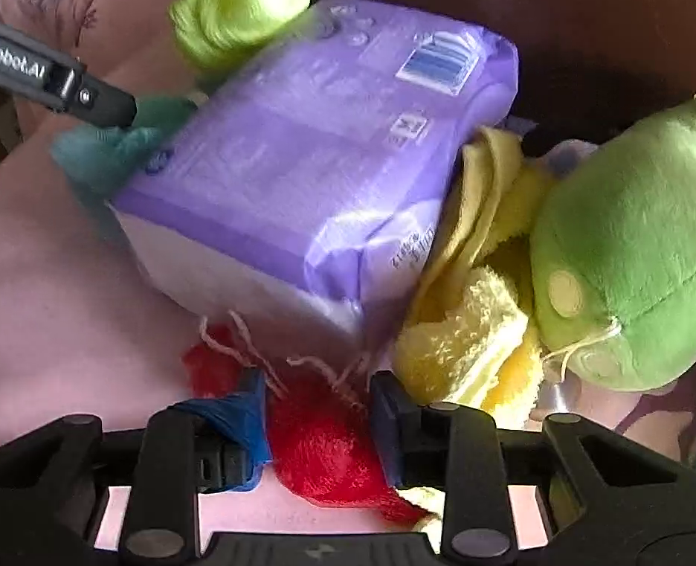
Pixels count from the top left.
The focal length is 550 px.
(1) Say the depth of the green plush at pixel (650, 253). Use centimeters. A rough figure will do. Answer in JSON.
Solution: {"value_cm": 14}
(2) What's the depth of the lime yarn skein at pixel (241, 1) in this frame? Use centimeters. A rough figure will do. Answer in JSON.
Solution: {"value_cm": 22}
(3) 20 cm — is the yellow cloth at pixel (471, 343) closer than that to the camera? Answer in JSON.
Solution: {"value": true}
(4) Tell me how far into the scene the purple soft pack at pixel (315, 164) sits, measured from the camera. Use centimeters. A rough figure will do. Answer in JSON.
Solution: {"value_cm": 17}
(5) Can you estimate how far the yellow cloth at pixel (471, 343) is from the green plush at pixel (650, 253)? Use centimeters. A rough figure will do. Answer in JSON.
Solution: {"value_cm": 6}
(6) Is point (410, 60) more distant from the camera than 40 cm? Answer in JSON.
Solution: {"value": false}
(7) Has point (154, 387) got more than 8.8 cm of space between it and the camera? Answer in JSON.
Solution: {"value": true}
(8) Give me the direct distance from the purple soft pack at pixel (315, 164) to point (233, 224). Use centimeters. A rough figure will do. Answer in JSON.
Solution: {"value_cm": 3}
